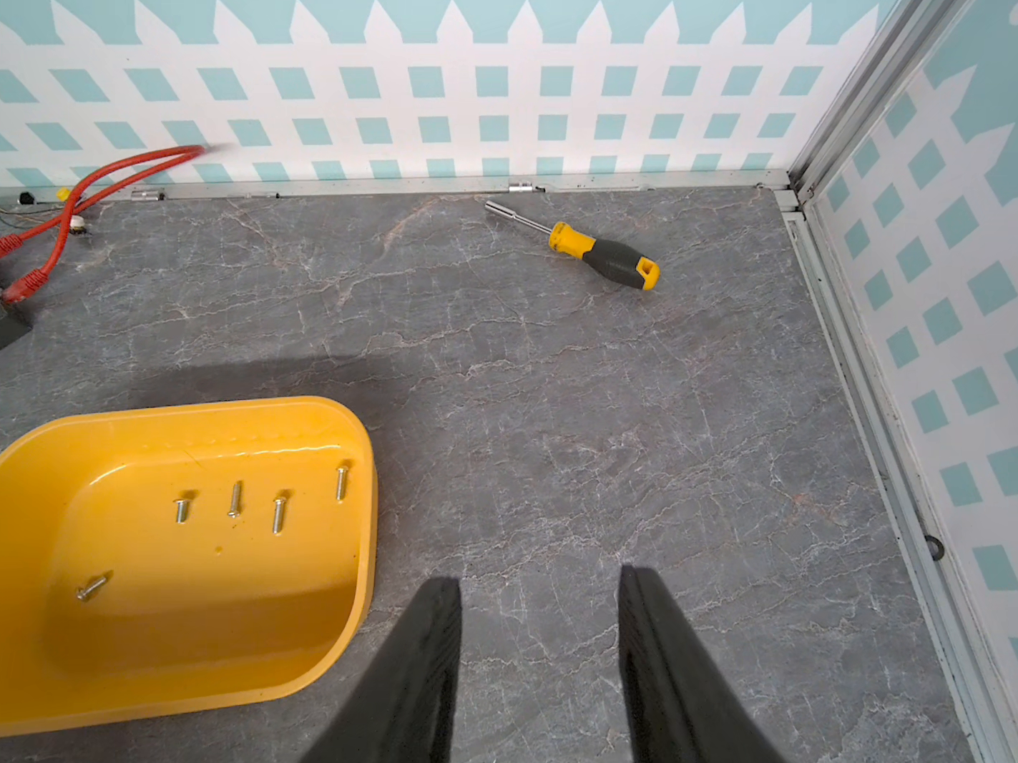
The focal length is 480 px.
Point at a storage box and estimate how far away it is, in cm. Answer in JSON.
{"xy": [197, 435], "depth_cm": 36.0}
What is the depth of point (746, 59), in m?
0.47
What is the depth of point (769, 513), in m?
0.39
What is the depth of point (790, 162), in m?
0.58
